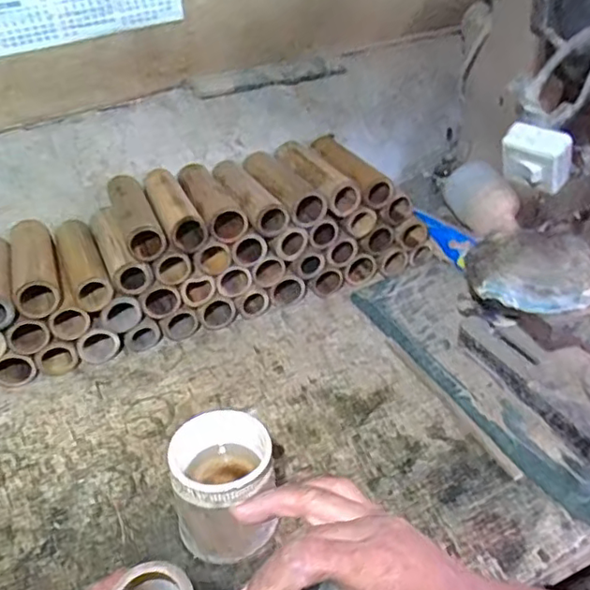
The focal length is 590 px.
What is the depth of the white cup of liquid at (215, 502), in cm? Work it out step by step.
Opposite edges: (221, 410), (221, 564)
Physical span ~ 15.4 cm
Span in the image = 564 - 410 = 154 px
Distance from the camera = focal length * physical span / span in the image = 590 * 15.4 / 154 = 59.0 cm
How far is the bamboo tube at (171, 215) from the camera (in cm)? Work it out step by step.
Opposite edges: (155, 169), (197, 250)
Physical span ~ 13.1 cm
Span in the image = sqrt((197 - 155)**2 + (250 - 169)**2) = 91 px
Distance from the camera = focal length * physical span / span in the image = 590 * 13.1 / 91 = 84.9 cm
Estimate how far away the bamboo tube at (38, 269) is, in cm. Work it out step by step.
Opposite edges: (28, 219), (38, 319)
Physical span ~ 13.9 cm
Span in the image = sqrt((38 - 28)**2 + (319 - 219)**2) = 100 px
Distance from the camera = focal length * physical span / span in the image = 590 * 13.9 / 100 = 82.0 cm
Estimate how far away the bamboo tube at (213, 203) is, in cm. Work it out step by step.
Opposite edges: (188, 165), (237, 240)
Physical span ~ 13.2 cm
Span in the image = sqrt((237 - 188)**2 + (240 - 165)**2) = 90 px
Distance from the camera = focal length * physical span / span in the image = 590 * 13.2 / 90 = 86.5 cm
